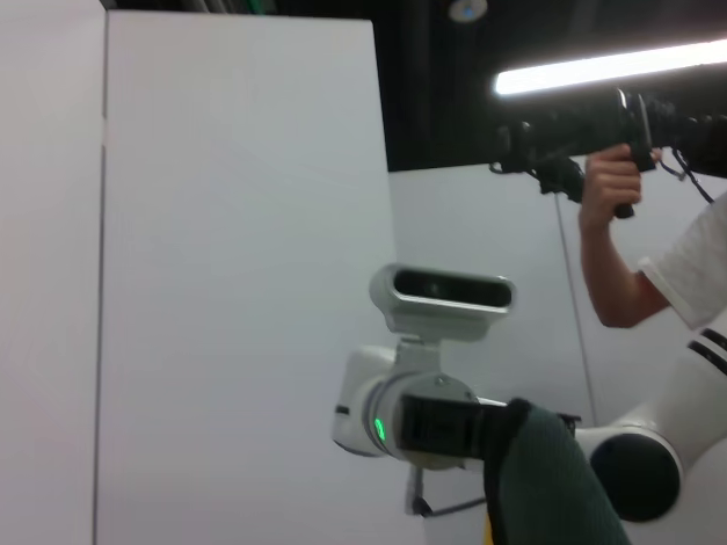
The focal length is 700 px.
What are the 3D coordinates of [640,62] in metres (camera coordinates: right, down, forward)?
(1.390, -1.058, 3.606)

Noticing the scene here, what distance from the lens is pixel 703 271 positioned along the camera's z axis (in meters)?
1.121

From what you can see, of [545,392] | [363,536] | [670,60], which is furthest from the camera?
[670,60]

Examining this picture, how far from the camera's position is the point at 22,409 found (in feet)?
2.248

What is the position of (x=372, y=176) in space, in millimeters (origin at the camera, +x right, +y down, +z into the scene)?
(13, -135, 993)

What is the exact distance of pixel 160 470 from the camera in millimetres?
832

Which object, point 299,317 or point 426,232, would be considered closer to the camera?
point 299,317

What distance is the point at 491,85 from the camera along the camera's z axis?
395.6 centimetres

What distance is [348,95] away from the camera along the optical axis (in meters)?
1.034

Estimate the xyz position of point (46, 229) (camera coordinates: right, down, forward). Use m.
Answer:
(-0.345, -0.047, 0.773)

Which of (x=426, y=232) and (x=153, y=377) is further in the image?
(x=426, y=232)

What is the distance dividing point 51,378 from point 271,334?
264 mm

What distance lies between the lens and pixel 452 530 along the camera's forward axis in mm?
1278

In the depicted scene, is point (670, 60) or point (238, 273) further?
point (670, 60)

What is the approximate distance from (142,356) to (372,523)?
1.136 feet

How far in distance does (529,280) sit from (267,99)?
67.0cm

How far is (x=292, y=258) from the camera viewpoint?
0.939 m

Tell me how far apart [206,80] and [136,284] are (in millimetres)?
319

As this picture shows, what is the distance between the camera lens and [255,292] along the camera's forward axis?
917mm

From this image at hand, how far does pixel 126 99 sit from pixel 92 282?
278 millimetres

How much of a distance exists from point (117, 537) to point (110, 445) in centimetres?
10.3

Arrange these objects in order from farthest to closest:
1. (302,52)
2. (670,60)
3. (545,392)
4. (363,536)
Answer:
(670,60), (545,392), (302,52), (363,536)

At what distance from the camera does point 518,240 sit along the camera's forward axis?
144.2cm
